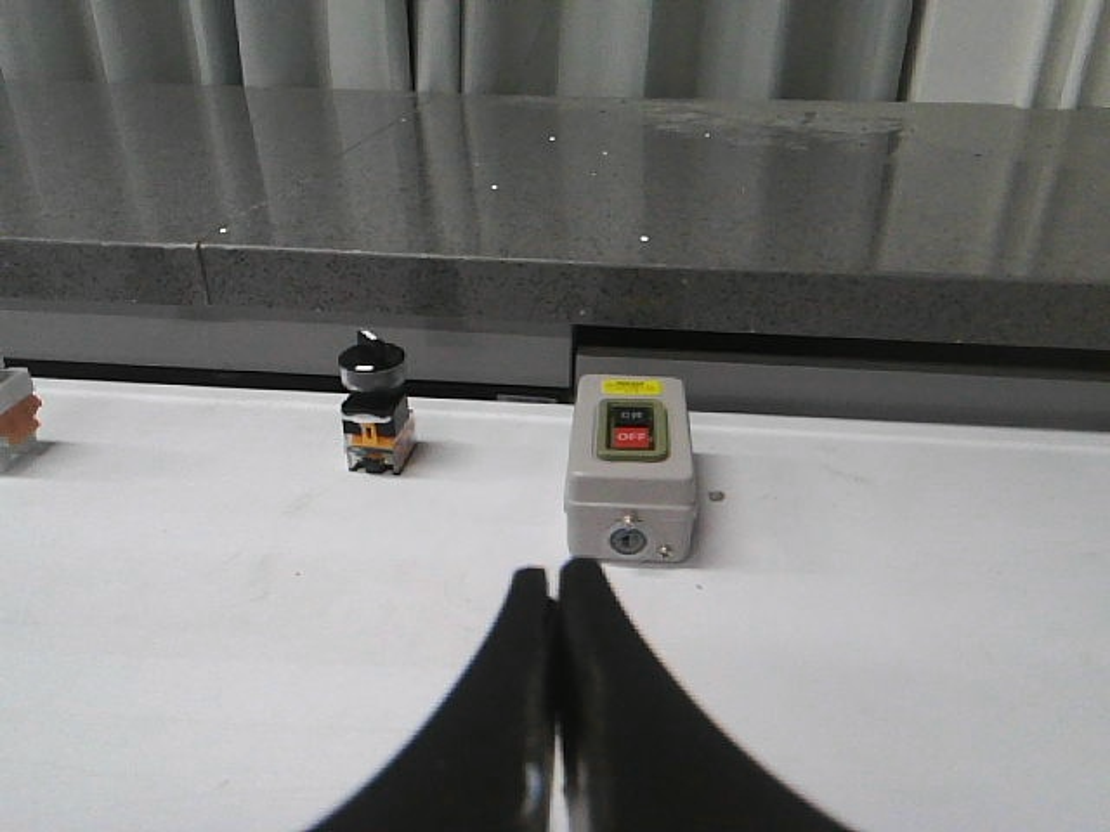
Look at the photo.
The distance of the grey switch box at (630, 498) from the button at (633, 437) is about 3.2 centimetres.
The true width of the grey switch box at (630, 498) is 5.6 centimetres.
